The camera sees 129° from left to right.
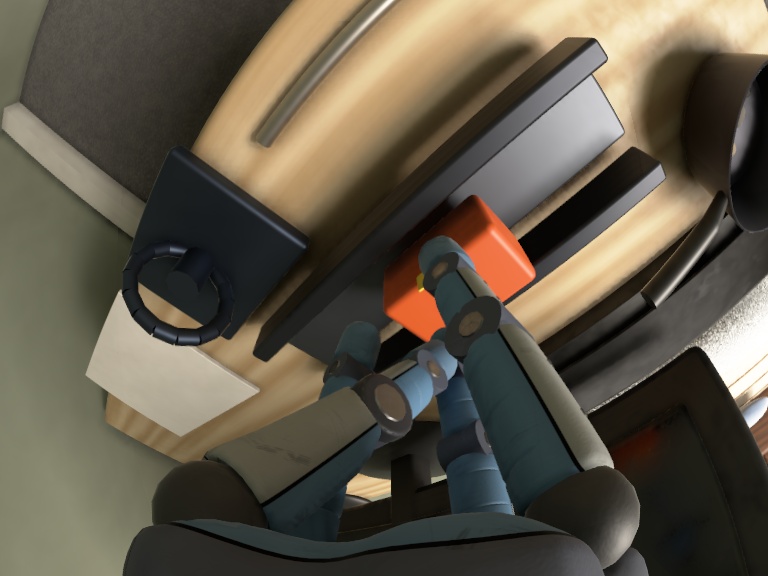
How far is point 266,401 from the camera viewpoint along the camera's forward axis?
498 millimetres

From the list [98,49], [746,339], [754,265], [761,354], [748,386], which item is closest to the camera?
[754,265]

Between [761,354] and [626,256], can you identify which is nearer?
[626,256]

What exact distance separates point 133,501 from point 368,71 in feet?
3.386

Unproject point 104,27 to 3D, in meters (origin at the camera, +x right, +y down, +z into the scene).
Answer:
(-0.931, -0.867, 0.616)

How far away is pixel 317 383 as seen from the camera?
462mm

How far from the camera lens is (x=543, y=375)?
0.057m

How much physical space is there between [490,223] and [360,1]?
19.0 centimetres

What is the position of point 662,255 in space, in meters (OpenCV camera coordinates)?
(0.337, -0.039, 0.315)

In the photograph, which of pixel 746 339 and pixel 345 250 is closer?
pixel 345 250

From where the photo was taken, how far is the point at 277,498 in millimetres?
44

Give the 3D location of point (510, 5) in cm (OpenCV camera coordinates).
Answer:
(9.6, -21.4, 18.4)

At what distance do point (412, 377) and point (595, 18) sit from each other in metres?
0.307

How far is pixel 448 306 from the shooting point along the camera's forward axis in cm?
9.3

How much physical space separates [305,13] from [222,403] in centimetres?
54.0

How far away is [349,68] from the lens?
0.728 feet

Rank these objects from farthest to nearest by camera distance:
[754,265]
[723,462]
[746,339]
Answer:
[746,339] > [754,265] > [723,462]

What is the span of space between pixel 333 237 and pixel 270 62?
16.8cm

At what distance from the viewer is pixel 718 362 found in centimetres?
45.1

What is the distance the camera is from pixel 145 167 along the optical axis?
37.87 inches

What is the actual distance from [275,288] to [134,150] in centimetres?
107.1

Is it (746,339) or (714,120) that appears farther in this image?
(746,339)

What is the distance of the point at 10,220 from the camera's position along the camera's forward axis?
25.32 inches
